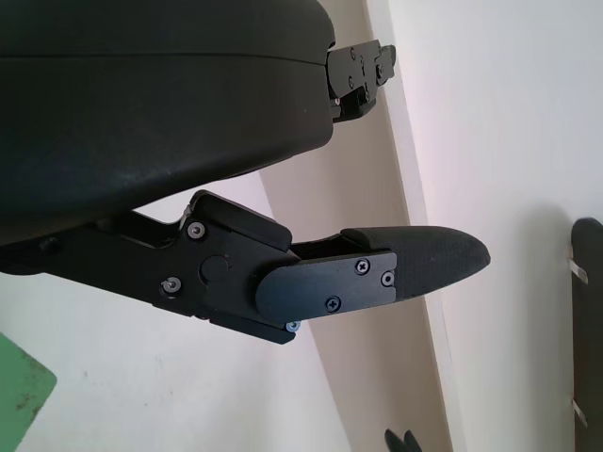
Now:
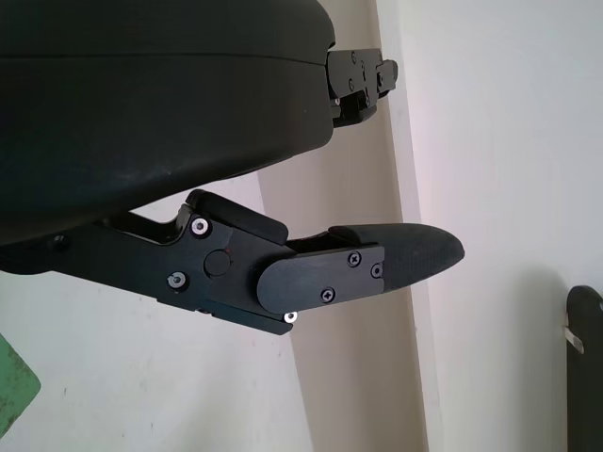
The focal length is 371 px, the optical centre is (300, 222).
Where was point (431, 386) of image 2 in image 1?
[440, 326]
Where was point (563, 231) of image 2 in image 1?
[566, 163]
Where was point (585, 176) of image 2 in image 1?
[588, 103]
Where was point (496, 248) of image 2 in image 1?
[496, 188]
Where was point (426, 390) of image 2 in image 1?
[435, 330]
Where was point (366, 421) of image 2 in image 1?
[381, 362]
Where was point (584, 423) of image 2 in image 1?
[588, 347]
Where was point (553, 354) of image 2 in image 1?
[559, 286]
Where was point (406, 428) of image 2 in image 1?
[420, 365]
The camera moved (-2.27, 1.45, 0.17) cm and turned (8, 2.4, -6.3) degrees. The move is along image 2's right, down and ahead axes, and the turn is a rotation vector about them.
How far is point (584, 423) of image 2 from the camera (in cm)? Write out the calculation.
Match in image 1: (588, 347)
Lens distortion: small
Corrected for the turn = (588, 347) rotated by (-8, -2.4, 6.3) degrees = (563, 435)
Parallax in x = 563 - 584 = -21 px
Pixels from centre = 563 - 300 = 263 px
Depth = (focal length * move right - pixels from centre * move ahead) / parallax = (371 * (-2.27) - 263 * 0.17) / (-21) = (-842.17 - 44.71) / (-21) = -886.88 / (-21) = 42.2 cm
